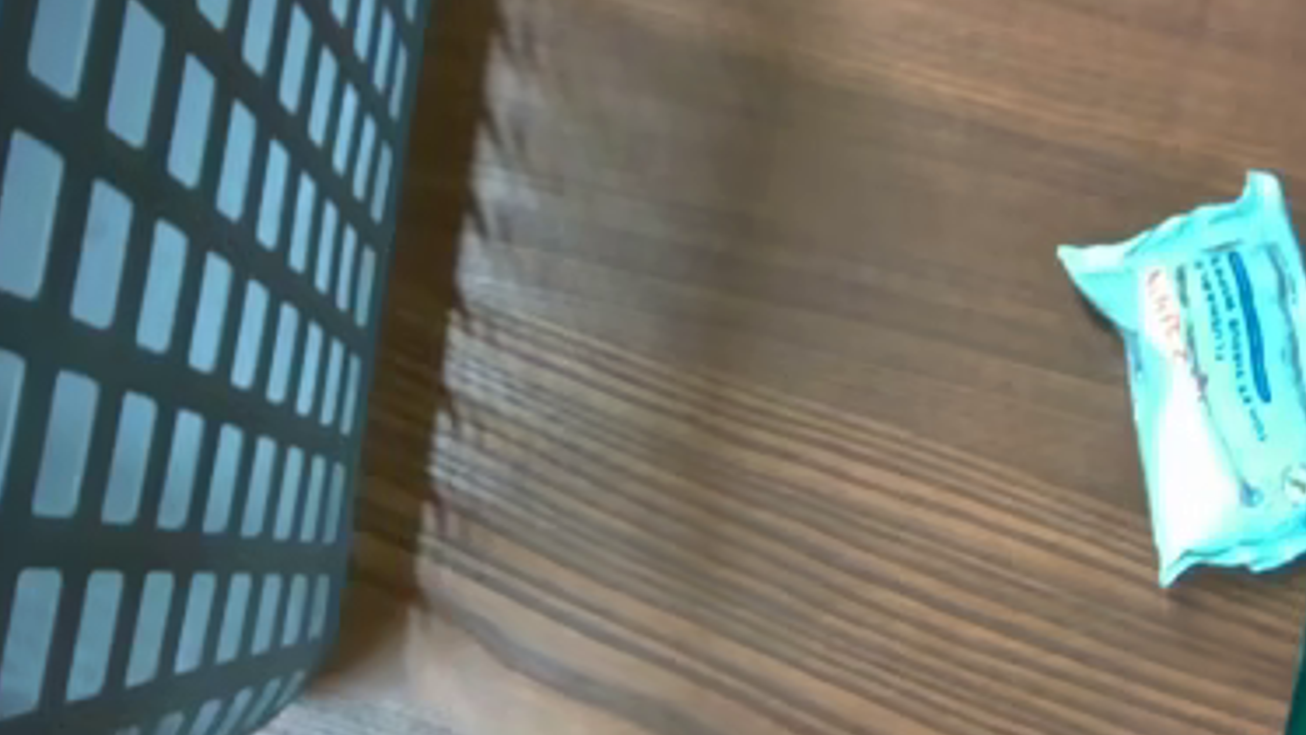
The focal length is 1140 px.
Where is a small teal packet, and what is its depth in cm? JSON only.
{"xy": [1248, 418], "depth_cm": 35.7}
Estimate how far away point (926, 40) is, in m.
0.425
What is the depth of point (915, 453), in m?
0.402
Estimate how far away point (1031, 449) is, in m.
0.398
